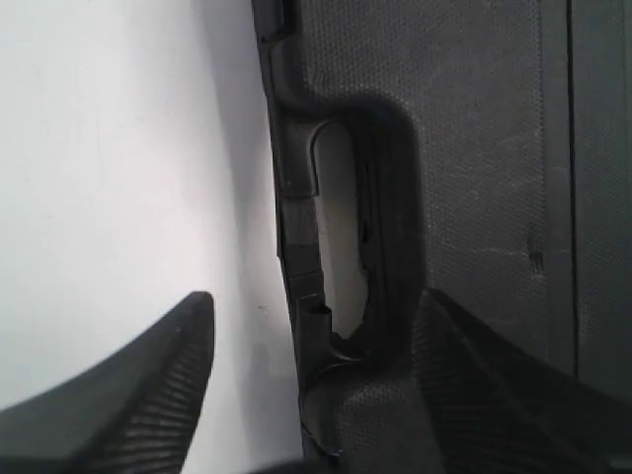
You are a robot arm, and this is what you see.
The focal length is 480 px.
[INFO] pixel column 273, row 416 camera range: 9.6 inches
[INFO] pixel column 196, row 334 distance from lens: 3.9 inches
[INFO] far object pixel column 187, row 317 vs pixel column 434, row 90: Pixel column 434, row 90
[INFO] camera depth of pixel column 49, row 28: 7.8 inches
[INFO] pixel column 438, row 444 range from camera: 4.1 inches
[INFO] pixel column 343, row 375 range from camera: 7.6 inches
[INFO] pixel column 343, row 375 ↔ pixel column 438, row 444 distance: 3.6 inches
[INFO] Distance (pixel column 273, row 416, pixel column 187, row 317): 6.5 inches
